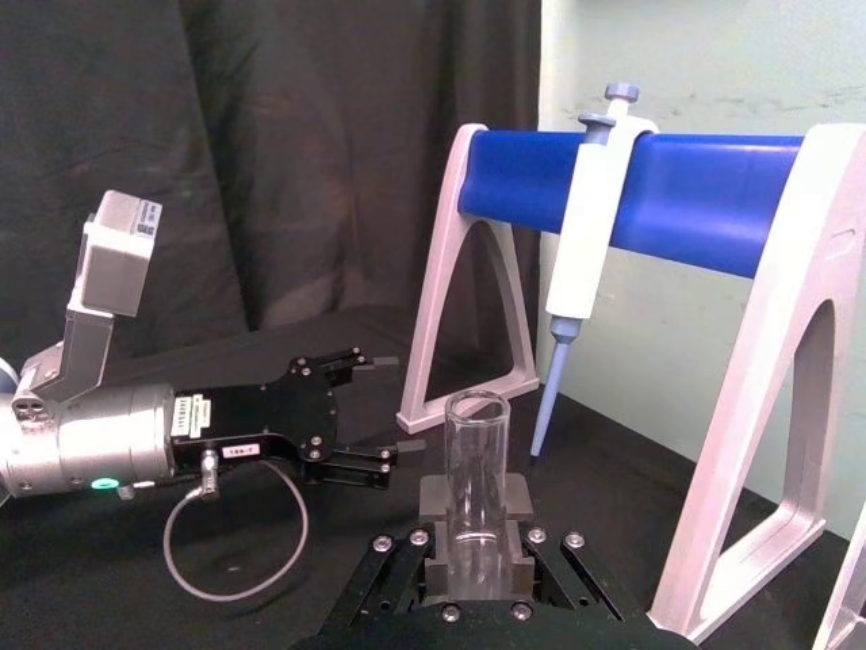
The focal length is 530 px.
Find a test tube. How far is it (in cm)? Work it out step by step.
Position in the image: (476, 413)
Edges: (449, 494), (504, 494)
Apparent size = 504 − 449 = 55 px
Physical size ≈ 1.5 cm
Distance from the camera = focal length × physical size ÷ apparent size = 530 × 1.5 ÷ 55 = 14.5 cm
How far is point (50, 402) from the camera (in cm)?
27.5
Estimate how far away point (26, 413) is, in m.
0.275
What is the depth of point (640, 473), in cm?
46.0
